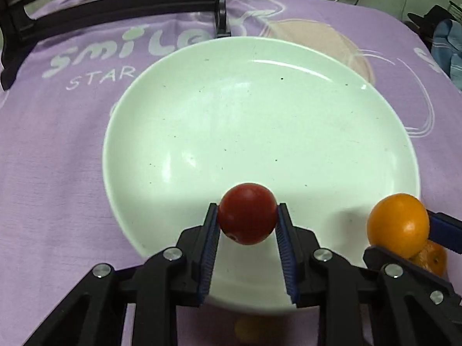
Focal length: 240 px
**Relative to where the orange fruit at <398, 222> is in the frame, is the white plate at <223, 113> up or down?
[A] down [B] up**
[B]

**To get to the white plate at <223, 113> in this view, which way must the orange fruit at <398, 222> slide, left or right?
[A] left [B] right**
[A]

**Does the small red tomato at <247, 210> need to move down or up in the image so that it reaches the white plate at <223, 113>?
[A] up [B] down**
[A]

